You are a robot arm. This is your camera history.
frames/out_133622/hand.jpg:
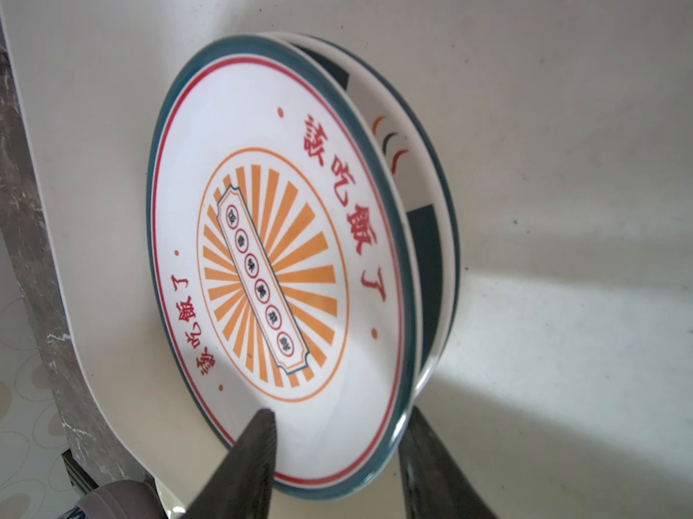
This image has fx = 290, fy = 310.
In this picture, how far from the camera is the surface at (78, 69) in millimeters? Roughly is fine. Approximately 138mm
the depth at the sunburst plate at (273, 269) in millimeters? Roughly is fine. Approximately 133mm
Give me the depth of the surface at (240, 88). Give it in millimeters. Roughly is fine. Approximately 112mm
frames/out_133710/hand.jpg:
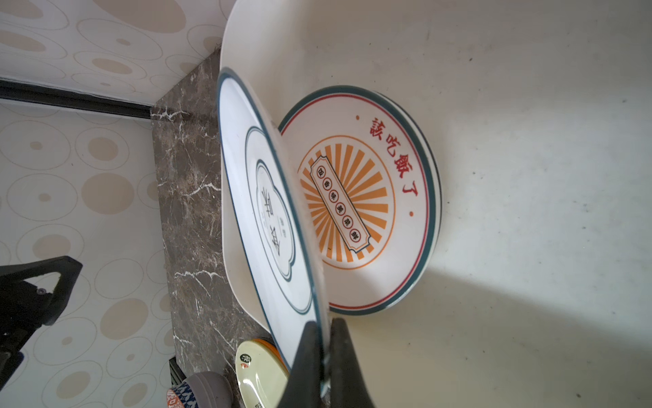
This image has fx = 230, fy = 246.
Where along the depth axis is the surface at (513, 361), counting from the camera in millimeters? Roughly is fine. Approximately 147mm
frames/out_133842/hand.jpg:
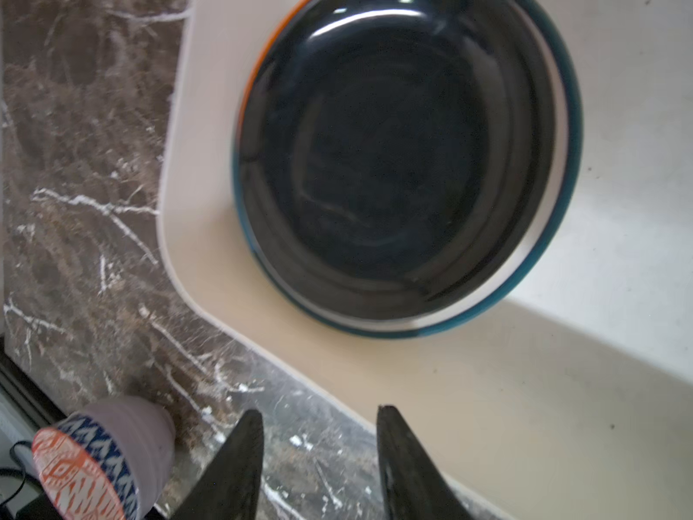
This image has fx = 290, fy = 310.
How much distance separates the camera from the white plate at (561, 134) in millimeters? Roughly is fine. Approximately 128mm
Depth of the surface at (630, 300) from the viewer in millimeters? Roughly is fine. Approximately 161mm
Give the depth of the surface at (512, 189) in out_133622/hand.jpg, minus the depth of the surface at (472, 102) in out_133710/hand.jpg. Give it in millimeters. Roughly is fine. -43mm
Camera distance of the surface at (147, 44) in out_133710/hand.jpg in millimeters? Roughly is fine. Approximately 378mm
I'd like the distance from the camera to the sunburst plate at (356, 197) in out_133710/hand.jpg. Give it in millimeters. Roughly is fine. Approximately 185mm
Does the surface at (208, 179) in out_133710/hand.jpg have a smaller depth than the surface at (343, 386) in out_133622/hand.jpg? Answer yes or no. No
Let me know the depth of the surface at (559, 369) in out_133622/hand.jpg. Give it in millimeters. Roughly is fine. Approximately 111mm
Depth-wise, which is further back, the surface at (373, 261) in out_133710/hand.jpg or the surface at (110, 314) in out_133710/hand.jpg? The surface at (110, 314) in out_133710/hand.jpg
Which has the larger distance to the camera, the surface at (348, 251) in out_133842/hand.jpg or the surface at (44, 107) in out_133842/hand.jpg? The surface at (44, 107) in out_133842/hand.jpg
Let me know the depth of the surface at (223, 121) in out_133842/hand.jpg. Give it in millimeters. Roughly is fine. Approximately 170mm
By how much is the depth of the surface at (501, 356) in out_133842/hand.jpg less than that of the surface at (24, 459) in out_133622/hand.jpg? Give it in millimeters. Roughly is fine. 391mm
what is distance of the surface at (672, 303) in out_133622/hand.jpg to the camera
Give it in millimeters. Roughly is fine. Approximately 91mm
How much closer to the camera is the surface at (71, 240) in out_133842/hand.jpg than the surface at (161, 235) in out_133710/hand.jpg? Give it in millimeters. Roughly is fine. 395mm
